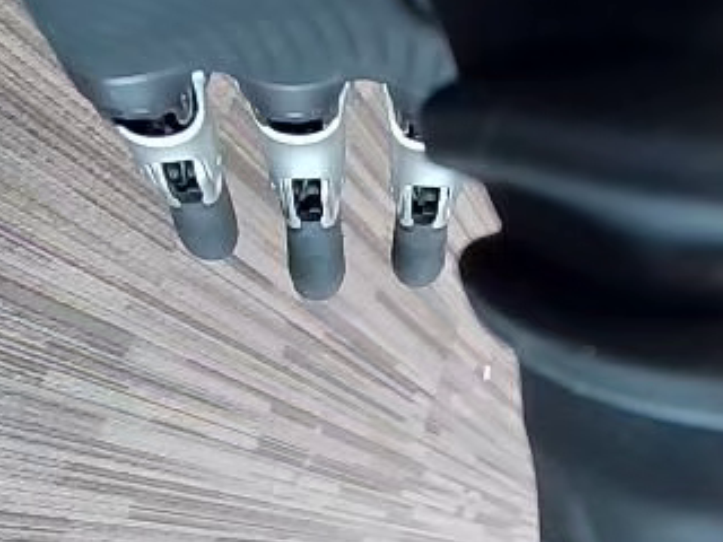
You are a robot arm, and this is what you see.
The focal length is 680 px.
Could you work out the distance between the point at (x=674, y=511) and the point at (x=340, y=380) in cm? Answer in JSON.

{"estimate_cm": 108.5}

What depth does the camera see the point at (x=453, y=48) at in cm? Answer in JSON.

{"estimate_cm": 7.2}

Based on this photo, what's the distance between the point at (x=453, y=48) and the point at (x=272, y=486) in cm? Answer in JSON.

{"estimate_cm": 100.7}

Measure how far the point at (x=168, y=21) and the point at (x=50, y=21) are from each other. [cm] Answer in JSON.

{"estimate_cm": 1.6}

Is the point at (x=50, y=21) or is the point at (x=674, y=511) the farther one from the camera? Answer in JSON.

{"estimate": "point at (x=50, y=21)"}

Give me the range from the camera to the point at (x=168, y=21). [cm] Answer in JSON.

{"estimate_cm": 8.7}

